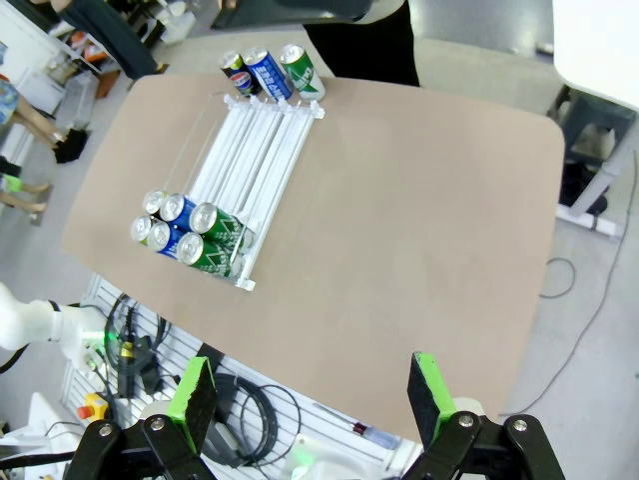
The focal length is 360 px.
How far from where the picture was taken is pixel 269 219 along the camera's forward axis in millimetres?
662

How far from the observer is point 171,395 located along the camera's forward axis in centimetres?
80.7

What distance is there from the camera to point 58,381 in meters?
2.02

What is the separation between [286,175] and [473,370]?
472mm

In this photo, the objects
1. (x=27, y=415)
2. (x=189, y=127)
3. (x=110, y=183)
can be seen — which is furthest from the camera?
(x=27, y=415)

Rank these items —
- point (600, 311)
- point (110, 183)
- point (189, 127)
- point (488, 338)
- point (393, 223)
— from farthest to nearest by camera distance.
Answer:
point (600, 311), point (110, 183), point (189, 127), point (393, 223), point (488, 338)

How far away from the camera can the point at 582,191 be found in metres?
1.23

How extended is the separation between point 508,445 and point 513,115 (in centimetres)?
63.8

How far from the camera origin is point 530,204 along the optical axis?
0.52 m

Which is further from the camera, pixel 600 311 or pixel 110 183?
pixel 600 311

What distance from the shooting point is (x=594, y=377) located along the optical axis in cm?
110.8

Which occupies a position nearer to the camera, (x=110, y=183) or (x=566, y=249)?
(x=110, y=183)

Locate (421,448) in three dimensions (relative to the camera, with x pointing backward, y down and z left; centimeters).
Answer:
(-60.4, 38.3, -19.4)

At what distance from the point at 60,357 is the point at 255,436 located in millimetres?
2238

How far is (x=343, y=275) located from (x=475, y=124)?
1.176 feet

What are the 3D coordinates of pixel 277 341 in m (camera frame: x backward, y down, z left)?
(-0.603, 0.159, 0.074)

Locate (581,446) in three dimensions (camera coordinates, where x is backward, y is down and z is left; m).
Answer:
(-1.043, 0.809, -1.067)

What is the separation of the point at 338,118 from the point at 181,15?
2.65 meters

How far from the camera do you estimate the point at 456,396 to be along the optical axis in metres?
0.49

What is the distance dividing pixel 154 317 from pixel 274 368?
0.46 meters

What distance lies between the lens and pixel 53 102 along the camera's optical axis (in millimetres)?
2893

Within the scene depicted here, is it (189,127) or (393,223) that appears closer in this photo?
(393,223)

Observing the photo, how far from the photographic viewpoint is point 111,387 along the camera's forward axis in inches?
33.43
